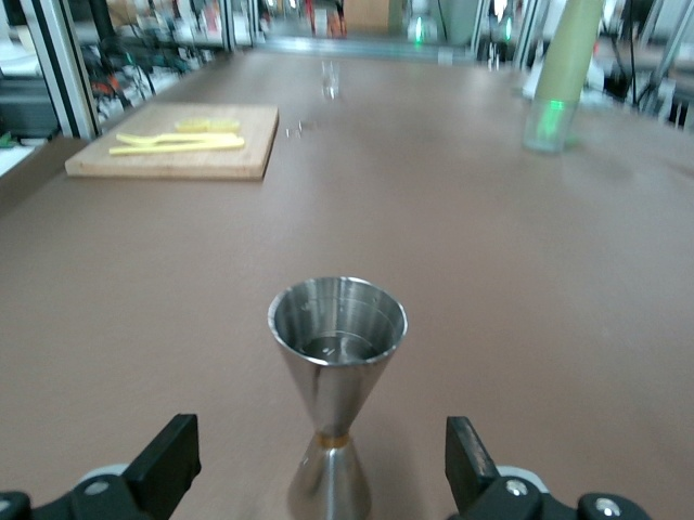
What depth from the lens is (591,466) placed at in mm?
227

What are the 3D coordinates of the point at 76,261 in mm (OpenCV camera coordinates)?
(-240, -3, 365)

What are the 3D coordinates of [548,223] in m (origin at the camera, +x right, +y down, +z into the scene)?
(0.227, -0.047, 0.481)

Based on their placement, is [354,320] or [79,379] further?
[79,379]

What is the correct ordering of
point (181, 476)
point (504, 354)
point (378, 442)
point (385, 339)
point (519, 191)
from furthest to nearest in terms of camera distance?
point (519, 191) → point (504, 354) → point (378, 442) → point (385, 339) → point (181, 476)

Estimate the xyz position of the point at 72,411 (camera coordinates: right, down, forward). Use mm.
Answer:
(-159, 84, 238)

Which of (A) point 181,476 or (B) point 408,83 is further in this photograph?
(B) point 408,83

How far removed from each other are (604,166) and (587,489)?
0.605 metres

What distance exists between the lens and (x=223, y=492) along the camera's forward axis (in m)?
0.204

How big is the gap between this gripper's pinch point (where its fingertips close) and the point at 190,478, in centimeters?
5.1

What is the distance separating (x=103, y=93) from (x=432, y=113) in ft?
2.290

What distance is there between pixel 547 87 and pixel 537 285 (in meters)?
0.450

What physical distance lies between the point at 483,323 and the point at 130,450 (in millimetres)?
248

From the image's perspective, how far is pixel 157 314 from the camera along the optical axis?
1.026 feet

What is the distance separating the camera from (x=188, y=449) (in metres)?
0.141

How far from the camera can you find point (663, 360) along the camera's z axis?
0.300 metres

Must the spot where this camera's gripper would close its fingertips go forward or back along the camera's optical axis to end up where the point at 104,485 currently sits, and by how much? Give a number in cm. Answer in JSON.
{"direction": "back", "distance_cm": 6.1}

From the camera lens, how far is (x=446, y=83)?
1.277m

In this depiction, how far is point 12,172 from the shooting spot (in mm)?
516

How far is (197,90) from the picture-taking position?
1.000m

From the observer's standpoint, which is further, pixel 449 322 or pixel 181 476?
pixel 449 322

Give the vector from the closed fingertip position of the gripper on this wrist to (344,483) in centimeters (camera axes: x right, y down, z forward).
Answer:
(0.7, 4.3, 3.6)

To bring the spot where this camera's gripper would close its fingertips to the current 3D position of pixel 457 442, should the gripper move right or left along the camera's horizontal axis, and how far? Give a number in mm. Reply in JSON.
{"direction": "right", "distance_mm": 44}

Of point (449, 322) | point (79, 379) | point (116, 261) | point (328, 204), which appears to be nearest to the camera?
point (79, 379)

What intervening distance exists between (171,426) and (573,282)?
0.360m

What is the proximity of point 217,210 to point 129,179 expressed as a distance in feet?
0.500

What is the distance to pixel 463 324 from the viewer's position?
0.322 m
